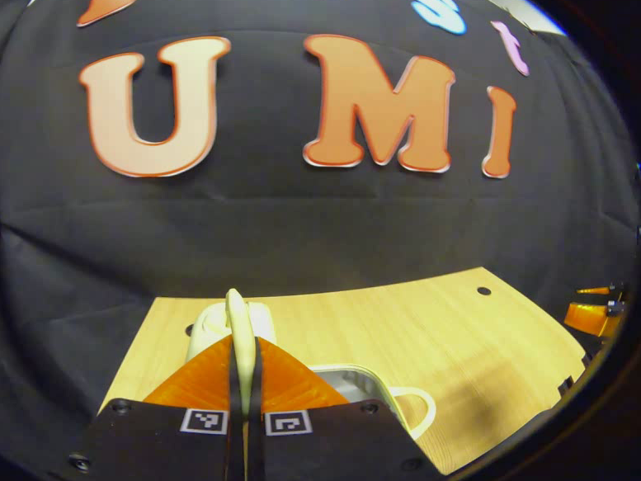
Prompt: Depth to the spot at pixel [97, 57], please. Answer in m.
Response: Its depth is about 0.228 m.

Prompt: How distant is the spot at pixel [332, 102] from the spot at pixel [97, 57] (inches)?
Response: They're about 18.8 in apart.

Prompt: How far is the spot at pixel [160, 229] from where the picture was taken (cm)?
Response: Looks like 48.1 cm.

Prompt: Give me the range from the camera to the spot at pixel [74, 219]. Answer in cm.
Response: It's 38.8 cm away.

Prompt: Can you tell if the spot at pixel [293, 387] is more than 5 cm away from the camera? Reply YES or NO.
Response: YES

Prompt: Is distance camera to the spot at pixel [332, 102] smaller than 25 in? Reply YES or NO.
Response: YES

